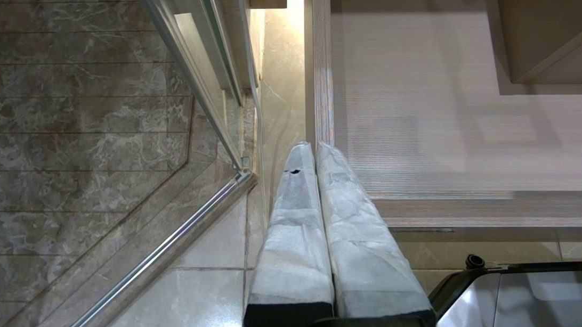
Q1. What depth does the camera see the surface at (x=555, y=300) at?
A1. roughly 388 millimetres

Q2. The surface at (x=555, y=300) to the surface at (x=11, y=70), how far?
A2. roughly 1013 millimetres

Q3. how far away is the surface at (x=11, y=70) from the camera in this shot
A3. roughly 726 millimetres

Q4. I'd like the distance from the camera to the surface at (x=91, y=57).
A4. roughly 735 millimetres

